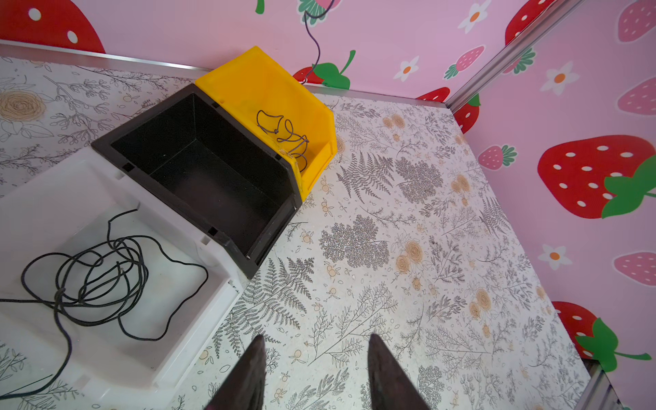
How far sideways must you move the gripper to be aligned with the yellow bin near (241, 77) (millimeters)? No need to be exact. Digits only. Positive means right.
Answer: -101
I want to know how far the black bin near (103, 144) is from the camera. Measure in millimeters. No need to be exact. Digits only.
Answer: 203
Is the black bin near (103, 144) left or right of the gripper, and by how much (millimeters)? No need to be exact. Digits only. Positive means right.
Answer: -187
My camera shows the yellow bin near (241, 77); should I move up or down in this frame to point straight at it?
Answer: up
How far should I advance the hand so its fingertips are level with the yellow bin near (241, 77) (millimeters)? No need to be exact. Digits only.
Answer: 302
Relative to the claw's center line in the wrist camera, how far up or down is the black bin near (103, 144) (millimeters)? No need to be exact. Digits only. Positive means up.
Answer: +49
